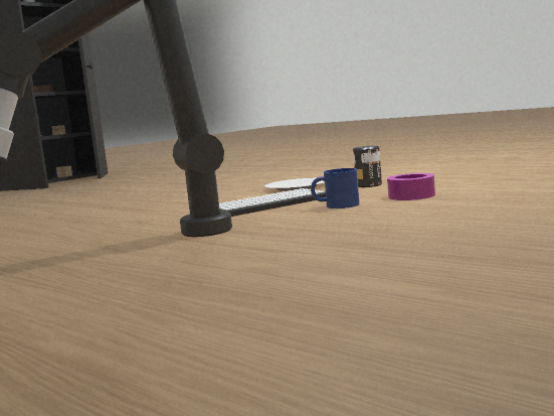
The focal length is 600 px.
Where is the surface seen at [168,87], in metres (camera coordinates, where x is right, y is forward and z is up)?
(-0.215, 1.188, 0.239)

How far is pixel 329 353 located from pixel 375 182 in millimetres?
1103

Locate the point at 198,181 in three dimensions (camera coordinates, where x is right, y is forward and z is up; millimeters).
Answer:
(-158, 1219, 53)

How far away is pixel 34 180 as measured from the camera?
252.4 cm

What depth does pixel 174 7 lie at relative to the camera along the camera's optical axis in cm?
116.0

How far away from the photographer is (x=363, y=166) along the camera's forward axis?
164.8cm

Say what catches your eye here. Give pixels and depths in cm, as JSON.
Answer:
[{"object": "mug", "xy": [339, 188], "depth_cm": 136.9}, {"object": "keyboard", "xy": [269, 201], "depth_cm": 147.1}, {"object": "can", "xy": [367, 165], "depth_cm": 164.5}, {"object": "plate", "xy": [293, 184], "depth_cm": 184.0}]

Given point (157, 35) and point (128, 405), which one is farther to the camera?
point (157, 35)

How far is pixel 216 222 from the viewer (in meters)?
1.217

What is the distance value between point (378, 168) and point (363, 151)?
0.216 ft

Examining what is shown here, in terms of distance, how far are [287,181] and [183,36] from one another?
0.765m

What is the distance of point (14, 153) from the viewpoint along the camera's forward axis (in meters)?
2.534

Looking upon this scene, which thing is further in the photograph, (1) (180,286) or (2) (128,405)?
(1) (180,286)

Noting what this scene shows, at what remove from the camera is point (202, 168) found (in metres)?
1.201

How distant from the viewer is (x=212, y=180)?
1.232 m

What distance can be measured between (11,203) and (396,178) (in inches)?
54.68

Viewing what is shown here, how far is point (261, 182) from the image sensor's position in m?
1.999

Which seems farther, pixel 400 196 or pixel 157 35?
pixel 400 196
